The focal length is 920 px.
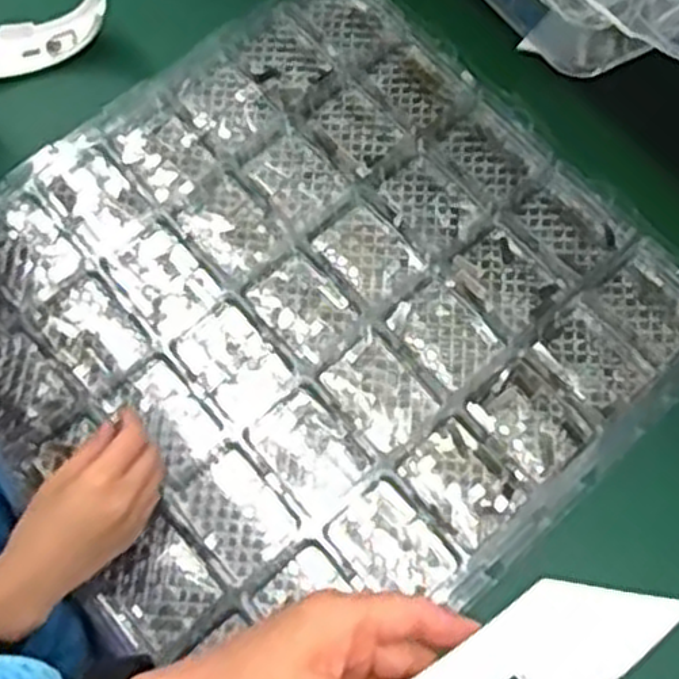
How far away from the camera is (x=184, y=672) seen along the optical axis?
1.205 ft

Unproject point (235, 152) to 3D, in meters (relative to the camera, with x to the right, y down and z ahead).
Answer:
(-0.091, -0.166, 0.797)

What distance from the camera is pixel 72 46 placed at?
0.85 metres

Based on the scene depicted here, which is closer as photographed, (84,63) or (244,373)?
(244,373)

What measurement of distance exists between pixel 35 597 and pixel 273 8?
53.7cm

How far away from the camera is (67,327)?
0.76m

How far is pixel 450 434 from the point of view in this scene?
2.333 feet

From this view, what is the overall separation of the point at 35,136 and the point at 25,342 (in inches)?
8.75

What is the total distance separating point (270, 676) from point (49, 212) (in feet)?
1.74

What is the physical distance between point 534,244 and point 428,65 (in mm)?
196

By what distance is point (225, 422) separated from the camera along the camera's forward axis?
0.72 meters

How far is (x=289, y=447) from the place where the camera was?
2.348 feet

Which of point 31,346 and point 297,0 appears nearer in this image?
point 31,346

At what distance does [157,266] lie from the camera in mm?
772

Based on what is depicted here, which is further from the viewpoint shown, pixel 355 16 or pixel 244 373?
pixel 355 16

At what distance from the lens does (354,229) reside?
0.77 metres

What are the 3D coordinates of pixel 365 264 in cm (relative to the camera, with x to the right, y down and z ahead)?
(2.2, -6.4, 76.0)

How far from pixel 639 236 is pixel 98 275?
448 mm

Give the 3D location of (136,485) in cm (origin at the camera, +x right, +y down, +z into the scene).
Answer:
(-13.6, 9.6, 63.6)

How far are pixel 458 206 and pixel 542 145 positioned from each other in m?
0.09

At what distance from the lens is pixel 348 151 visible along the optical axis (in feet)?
2.59
